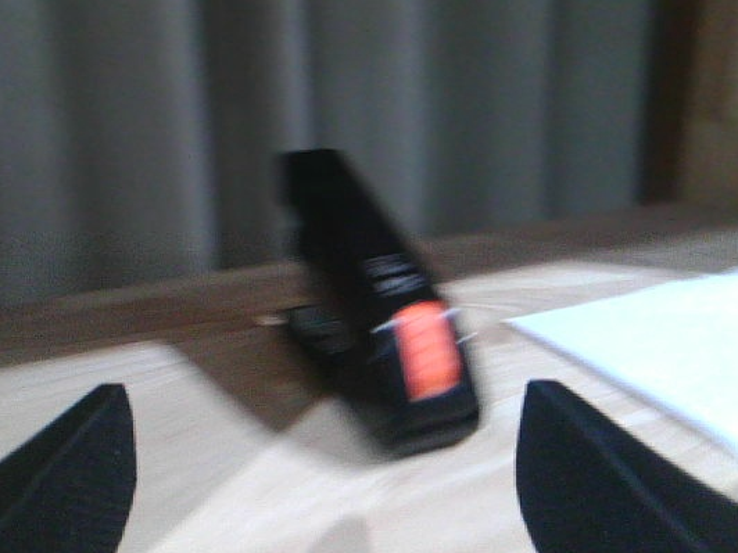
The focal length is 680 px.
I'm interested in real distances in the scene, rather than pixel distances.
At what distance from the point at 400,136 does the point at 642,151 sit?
243mm

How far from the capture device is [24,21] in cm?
41.7

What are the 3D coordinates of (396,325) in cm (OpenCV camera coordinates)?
(0.9, 1.7, 24.1)

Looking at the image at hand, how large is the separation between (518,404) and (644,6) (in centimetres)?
45.7

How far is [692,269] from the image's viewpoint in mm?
433

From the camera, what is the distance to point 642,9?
1.959ft

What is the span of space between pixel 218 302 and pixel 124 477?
276mm

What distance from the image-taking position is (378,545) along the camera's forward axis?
0.211 metres

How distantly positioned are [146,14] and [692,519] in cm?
43.9

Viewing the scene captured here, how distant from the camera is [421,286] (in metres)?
0.255

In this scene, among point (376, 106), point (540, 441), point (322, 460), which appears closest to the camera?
point (540, 441)

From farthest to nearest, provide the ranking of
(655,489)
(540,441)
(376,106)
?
(376,106) > (540,441) > (655,489)

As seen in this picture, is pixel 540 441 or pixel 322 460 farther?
pixel 322 460

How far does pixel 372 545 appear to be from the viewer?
21.1 centimetres

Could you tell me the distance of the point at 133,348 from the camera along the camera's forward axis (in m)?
0.337

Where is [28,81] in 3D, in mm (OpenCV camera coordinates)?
(-219, -126, 428)

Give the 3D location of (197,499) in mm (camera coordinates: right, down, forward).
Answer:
(-58, 75, 230)

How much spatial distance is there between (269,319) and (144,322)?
0.226 ft

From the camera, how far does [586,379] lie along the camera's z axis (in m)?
0.304

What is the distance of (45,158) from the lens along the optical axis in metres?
0.447

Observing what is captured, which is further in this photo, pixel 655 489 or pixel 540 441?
pixel 540 441

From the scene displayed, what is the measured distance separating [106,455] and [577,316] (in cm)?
29.5

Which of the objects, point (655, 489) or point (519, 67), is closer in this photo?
point (655, 489)
